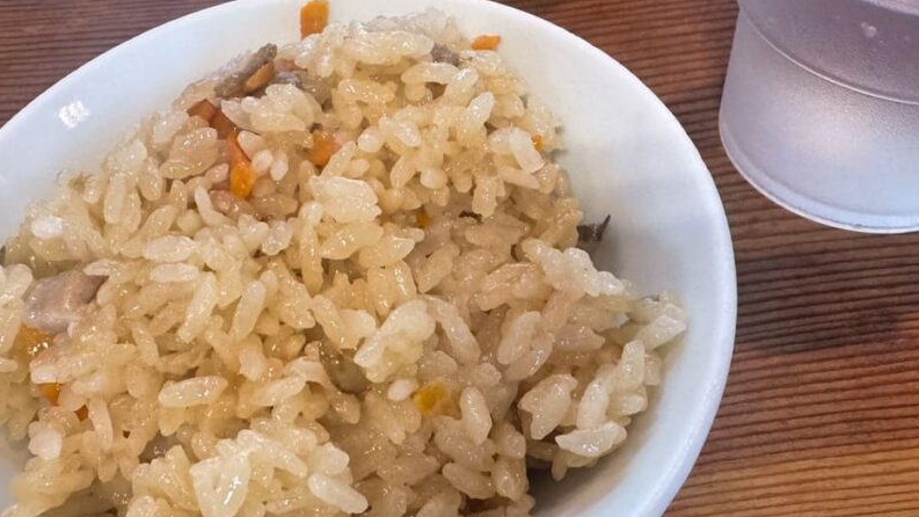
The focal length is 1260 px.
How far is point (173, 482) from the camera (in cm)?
17.8
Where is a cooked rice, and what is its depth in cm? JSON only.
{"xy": [318, 337], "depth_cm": 19.4}
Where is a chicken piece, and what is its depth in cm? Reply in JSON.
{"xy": [59, 300], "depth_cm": 19.1}
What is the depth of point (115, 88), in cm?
22.2
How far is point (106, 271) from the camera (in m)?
0.192
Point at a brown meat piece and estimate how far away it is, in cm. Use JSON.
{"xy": [259, 74], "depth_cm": 21.7}
